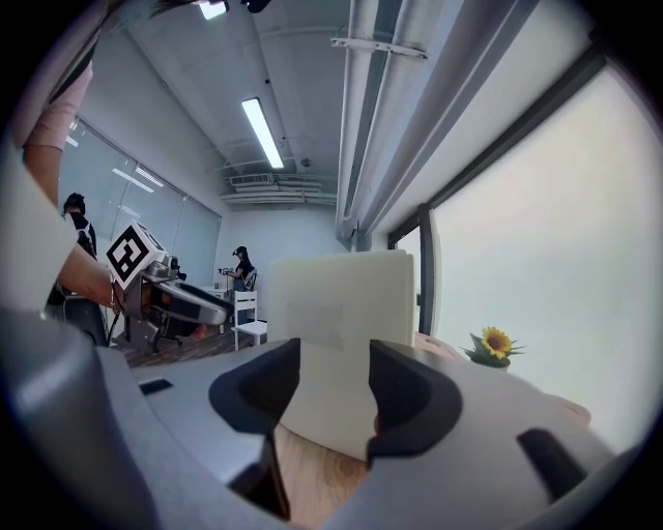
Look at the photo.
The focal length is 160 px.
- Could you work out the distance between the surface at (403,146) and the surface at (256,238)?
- 332.6 centimeters
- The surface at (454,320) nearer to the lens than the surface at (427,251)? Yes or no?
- yes
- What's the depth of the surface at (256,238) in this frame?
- 333.6 centimeters
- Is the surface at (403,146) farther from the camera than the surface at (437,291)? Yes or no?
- no
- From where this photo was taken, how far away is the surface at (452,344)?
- 93.4 centimeters
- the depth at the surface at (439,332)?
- 110.7 centimeters
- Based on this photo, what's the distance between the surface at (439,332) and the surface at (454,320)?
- 21.6 centimeters
